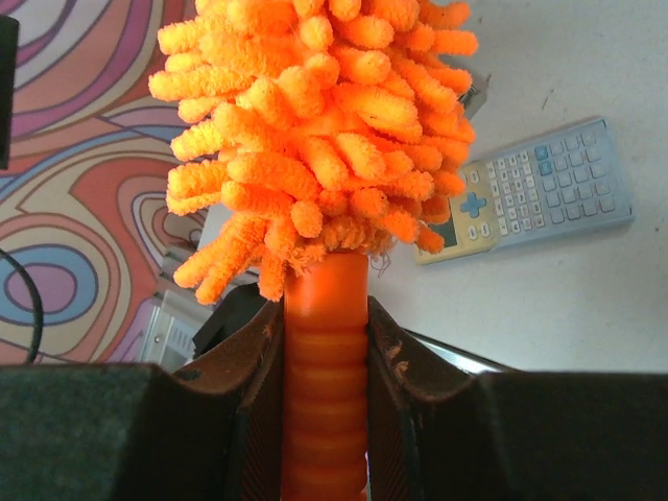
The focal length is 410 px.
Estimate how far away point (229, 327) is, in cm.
29.5
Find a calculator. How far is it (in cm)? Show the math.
Pixel: (553, 185)
Edge pixels: (505, 148), (526, 242)
Span in pixels = √((526 − 505)² + (242 − 148)²) = 96 px
Actual span ≈ 7.9 cm
Depth = focal length × actual span / span in pixels = 410 × 7.9 / 96 = 33.7 cm
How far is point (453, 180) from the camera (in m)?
0.120
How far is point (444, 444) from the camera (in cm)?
4.8
